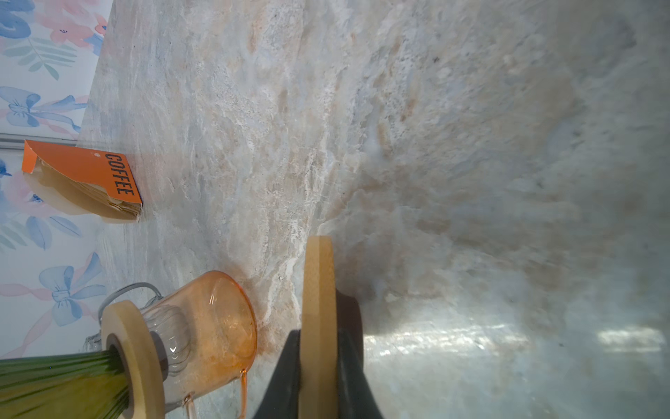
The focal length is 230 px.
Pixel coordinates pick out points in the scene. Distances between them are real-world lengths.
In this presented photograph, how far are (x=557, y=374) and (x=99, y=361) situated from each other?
0.901 ft

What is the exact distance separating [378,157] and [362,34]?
0.072 metres

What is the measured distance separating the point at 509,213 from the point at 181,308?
0.806 feet

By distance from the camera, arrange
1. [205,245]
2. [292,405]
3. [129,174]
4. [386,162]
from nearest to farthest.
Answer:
[292,405]
[386,162]
[205,245]
[129,174]

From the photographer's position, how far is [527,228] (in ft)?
0.350

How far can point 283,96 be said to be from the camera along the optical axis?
187 millimetres

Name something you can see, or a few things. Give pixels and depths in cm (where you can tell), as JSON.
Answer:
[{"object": "round wooden disc", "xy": [318, 290], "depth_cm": 8.8}, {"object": "orange glass carafe", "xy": [214, 318]}]

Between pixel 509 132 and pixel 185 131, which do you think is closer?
pixel 509 132

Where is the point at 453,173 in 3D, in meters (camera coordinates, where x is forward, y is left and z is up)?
(0.122, -0.071, 0.018)

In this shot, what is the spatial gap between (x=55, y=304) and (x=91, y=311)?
2.92 inches

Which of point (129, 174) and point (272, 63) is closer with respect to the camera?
point (272, 63)

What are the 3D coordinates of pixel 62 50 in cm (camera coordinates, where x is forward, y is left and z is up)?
(46.8, 50.7, 29.8)

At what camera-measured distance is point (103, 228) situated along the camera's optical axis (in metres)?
0.566

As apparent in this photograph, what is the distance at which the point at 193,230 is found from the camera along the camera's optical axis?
29.6 centimetres

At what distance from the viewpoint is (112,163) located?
0.396 meters

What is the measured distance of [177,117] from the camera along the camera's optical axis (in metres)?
0.294

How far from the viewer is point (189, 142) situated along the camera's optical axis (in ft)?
0.922

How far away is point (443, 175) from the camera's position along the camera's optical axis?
4.92 inches
